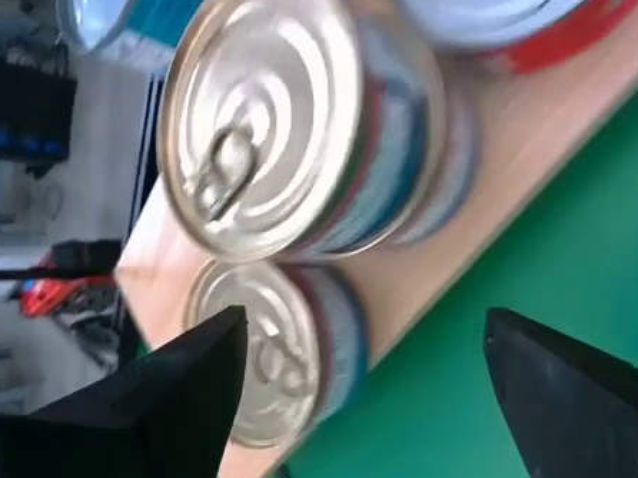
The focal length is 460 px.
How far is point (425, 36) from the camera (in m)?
0.156
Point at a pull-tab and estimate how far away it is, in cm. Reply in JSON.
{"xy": [213, 189], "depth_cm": 15.2}
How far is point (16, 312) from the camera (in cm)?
325.8
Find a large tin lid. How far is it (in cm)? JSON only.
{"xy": [261, 103], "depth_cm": 13.8}
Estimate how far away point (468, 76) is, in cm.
17.8
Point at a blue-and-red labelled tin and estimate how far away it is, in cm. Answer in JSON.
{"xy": [445, 196], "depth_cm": 16.7}
